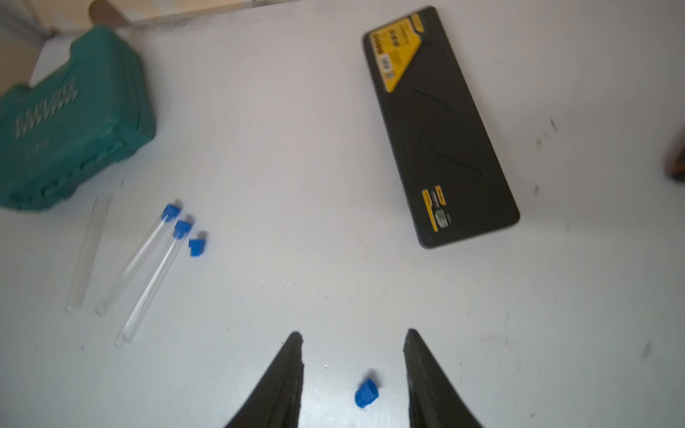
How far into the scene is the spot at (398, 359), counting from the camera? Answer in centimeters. 23.6 cm
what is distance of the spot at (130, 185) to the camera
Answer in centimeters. 35.9 cm
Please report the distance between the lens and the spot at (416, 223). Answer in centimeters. 23.6 cm
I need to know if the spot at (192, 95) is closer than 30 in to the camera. yes
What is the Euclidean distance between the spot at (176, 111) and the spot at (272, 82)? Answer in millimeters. 163 mm
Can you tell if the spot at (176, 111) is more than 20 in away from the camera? no
